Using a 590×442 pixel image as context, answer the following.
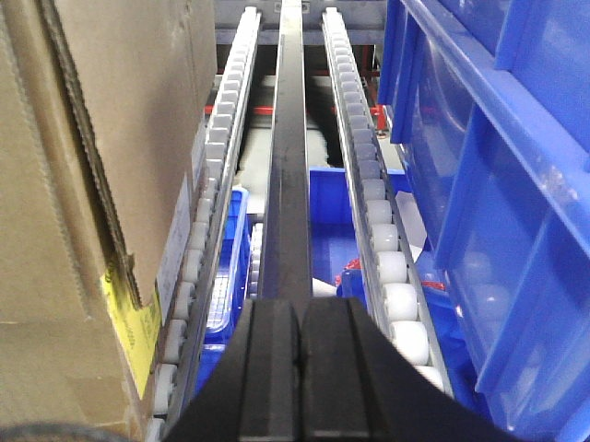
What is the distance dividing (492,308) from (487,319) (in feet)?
0.045

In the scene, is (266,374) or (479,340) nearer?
(266,374)

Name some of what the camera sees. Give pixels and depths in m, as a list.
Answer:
- roller rail [210,186]: 0.482 m

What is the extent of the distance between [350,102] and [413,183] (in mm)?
197

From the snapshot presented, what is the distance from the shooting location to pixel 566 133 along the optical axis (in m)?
0.193

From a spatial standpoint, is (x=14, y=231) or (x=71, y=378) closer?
(x=14, y=231)

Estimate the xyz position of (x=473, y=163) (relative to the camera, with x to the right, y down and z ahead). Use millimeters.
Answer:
(113, -27, 289)

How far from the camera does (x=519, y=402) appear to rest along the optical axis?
9.68 inches

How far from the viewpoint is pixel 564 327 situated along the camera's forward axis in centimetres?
20.7

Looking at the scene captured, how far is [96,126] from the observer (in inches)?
6.68

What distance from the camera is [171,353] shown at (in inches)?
12.66

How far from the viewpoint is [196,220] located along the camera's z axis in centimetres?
42.9

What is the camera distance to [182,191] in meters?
0.353

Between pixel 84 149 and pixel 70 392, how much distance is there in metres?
0.127

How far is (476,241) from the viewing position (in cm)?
30.3

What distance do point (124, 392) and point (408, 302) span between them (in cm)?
21.1

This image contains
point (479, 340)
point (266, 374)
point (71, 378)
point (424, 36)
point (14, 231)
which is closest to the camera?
point (266, 374)

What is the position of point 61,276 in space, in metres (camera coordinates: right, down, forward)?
(-0.088, 0.027, 0.173)
